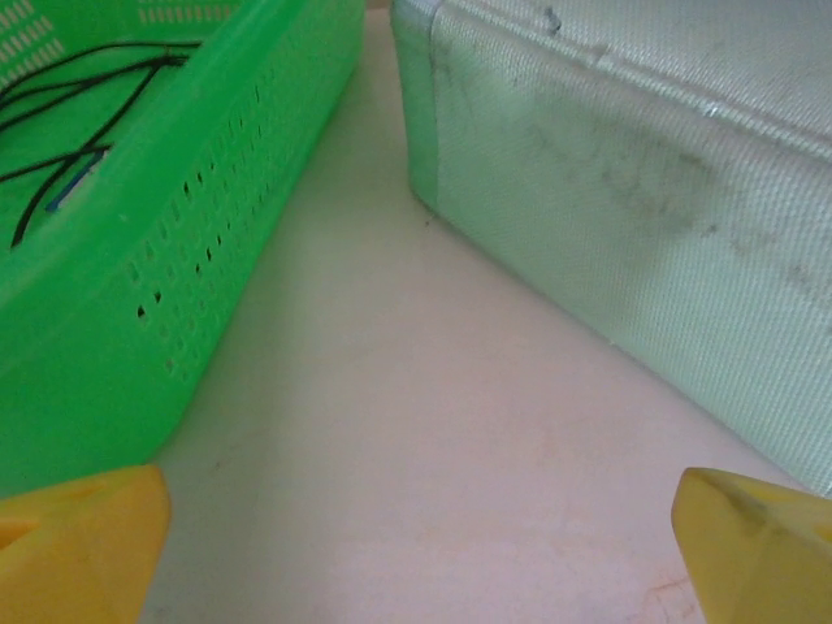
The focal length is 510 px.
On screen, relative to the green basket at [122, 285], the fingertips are lower.
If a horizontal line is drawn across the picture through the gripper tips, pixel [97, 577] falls below it.
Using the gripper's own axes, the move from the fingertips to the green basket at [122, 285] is 7 centimetres left, 3 centimetres up and 4 centimetres forward.
